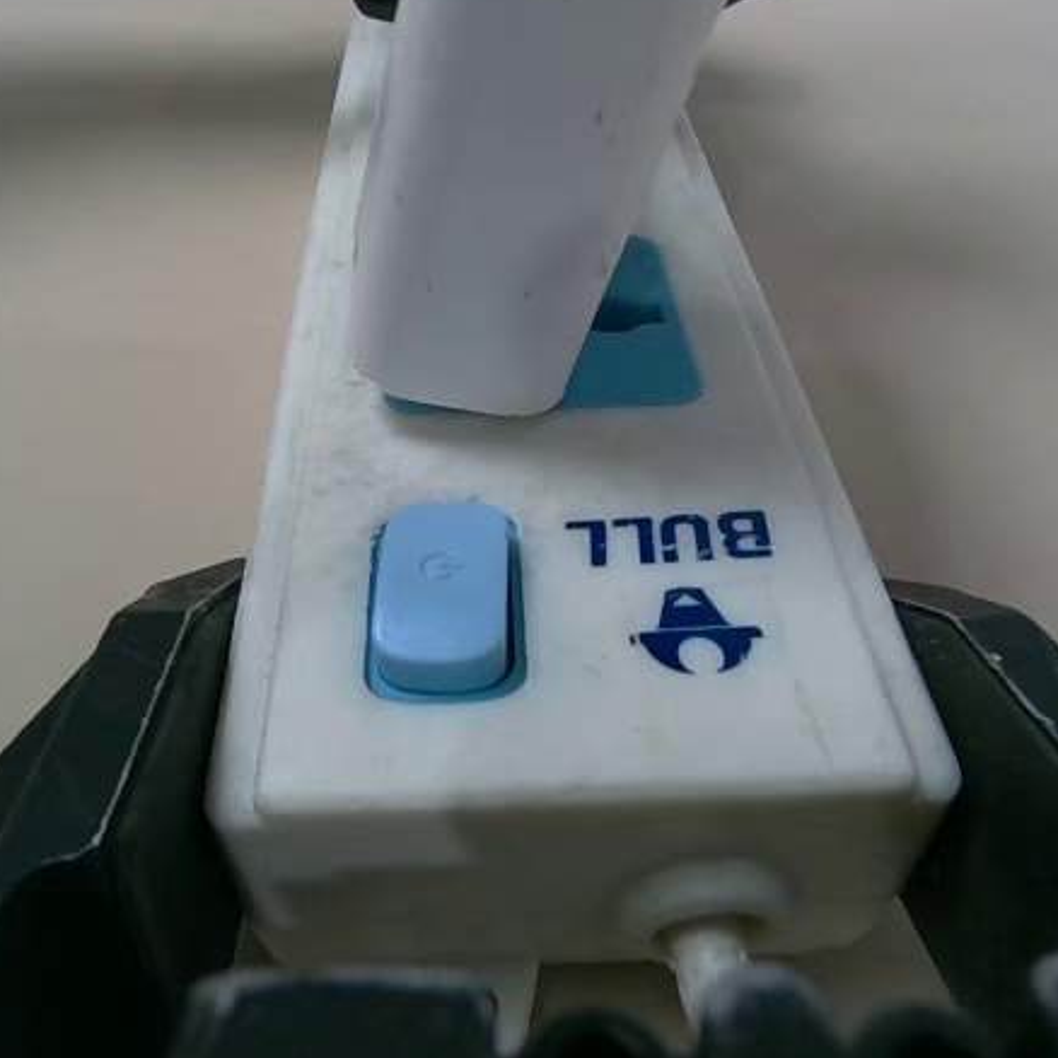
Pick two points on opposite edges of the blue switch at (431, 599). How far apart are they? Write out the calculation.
Physical size ≈ 1.1 cm
Edge pixels: (373, 599), (510, 599)
Apparent size = 510 − 373 = 137 px
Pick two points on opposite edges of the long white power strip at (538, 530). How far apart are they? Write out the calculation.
Physical size ≈ 5.4 cm
Edge pixels: (266, 480), (886, 596)
Apparent size = √((886 − 266)² + (596 − 480)²) = 631 px
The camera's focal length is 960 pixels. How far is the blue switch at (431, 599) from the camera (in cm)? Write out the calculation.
Distance = focal length × physical size / apparent size = 960 × 1.1 / 137 = 7.7 cm
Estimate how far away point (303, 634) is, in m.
0.07
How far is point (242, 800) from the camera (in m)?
0.07
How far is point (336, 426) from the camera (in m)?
0.09
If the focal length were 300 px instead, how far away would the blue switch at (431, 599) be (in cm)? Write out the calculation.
Distance = focal length × physical size / apparent size = 300 × 1.1 / 137 = 2.4 cm
